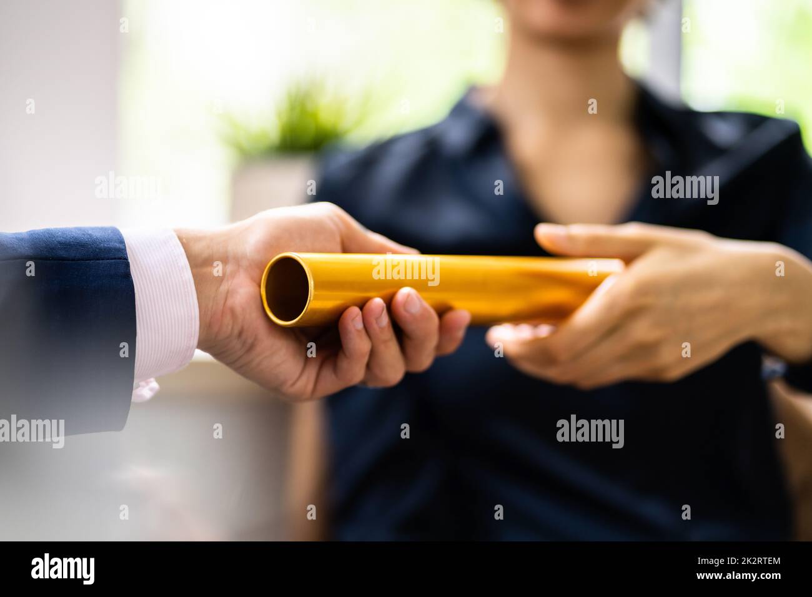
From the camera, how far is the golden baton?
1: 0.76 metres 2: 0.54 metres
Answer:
2
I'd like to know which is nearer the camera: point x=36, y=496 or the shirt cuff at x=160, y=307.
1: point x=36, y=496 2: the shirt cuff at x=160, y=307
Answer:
2
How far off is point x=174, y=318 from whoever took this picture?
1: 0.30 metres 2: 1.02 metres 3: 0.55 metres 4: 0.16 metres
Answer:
3
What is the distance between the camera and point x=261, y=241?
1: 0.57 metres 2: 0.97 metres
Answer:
1
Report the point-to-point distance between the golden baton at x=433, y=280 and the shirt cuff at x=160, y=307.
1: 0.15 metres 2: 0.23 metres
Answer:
1
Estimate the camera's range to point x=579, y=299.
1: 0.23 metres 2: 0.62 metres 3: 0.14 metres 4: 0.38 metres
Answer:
2
